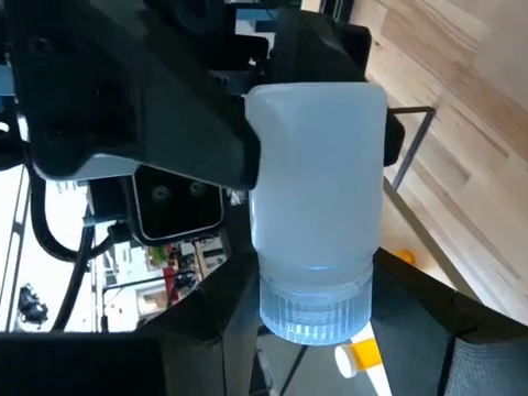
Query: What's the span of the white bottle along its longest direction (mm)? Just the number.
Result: 70
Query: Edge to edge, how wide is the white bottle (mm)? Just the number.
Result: 36
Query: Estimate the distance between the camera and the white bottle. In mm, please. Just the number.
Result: 91
